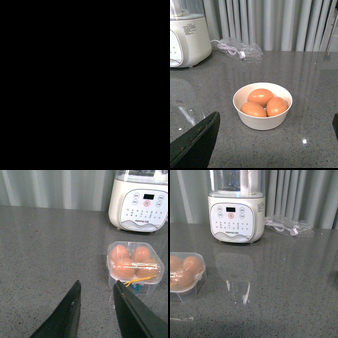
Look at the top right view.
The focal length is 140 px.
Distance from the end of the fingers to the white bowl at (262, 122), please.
Approx. 15.0 centimeters.
